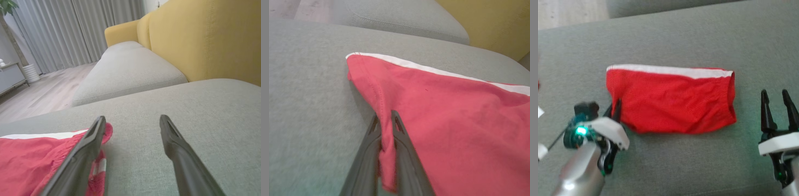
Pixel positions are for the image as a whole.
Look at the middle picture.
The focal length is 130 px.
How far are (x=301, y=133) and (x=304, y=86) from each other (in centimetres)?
5.2

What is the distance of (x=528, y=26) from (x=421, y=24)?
1.436 feet

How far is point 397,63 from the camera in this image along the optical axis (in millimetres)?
180

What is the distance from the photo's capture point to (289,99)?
4.47 inches

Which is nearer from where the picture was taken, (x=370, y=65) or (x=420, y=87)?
(x=370, y=65)

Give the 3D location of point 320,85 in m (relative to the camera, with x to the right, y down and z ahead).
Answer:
(-0.084, -0.014, 0.135)

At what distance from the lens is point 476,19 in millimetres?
648

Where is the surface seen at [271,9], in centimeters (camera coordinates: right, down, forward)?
(-90.5, -63.5, 83.2)

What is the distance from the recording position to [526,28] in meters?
0.562

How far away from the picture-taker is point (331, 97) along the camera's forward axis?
0.427 ft

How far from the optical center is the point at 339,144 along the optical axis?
0.106 meters

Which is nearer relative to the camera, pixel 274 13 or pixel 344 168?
pixel 344 168

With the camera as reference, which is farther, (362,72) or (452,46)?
(452,46)

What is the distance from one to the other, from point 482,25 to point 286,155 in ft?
2.600

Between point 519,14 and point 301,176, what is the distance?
777mm

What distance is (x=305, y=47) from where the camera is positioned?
0.165 metres

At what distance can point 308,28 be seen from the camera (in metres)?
0.202
